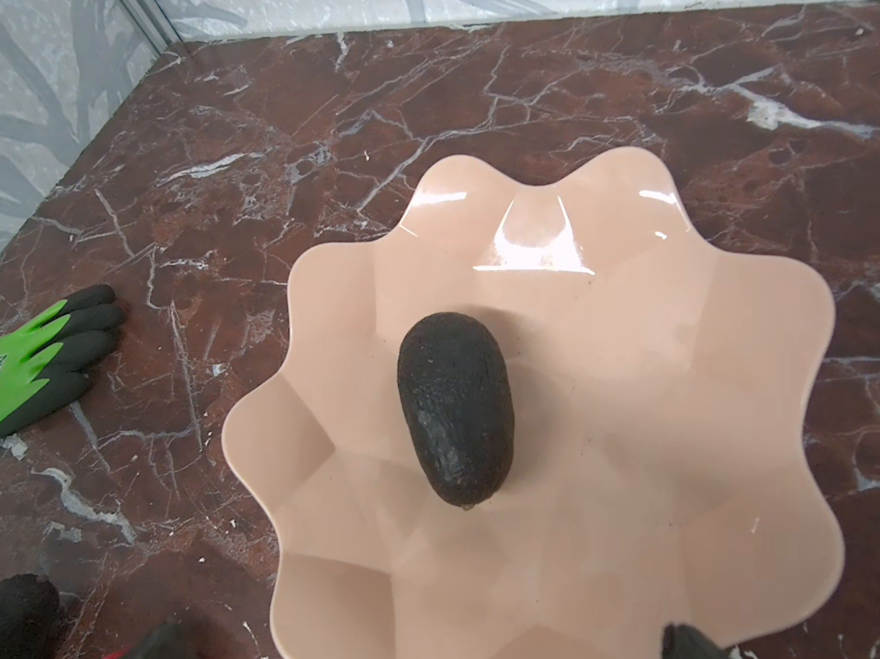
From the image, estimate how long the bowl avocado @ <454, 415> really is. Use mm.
87 millimeters.

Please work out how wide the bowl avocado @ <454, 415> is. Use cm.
5.0 centimeters.

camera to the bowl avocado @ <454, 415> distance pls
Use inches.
8.5 inches.

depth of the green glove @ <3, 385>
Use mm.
387 millimeters.

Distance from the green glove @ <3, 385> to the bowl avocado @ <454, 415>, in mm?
389 millimeters.

